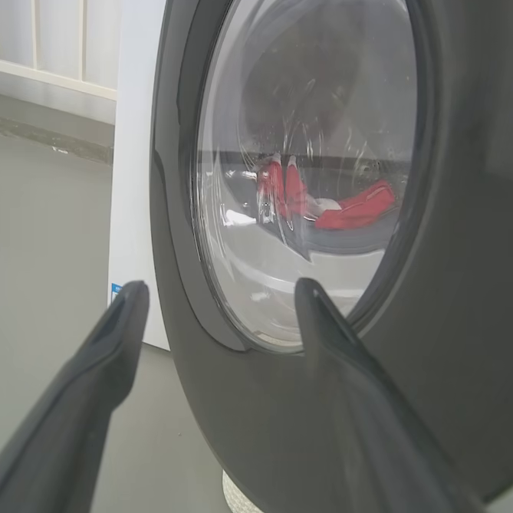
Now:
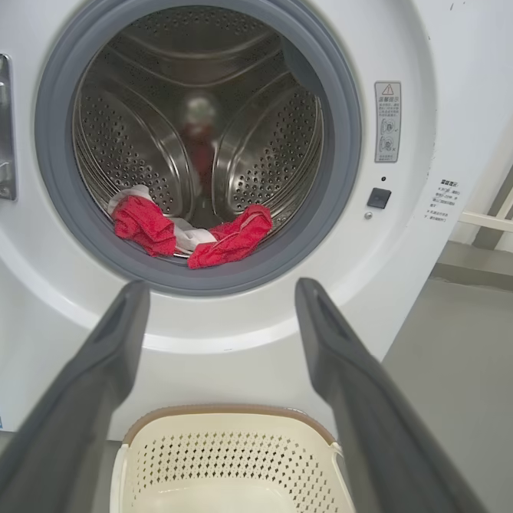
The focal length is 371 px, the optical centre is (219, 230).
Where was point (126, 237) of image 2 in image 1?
[265, 194]
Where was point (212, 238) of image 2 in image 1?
[337, 207]
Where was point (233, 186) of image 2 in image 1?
[359, 168]
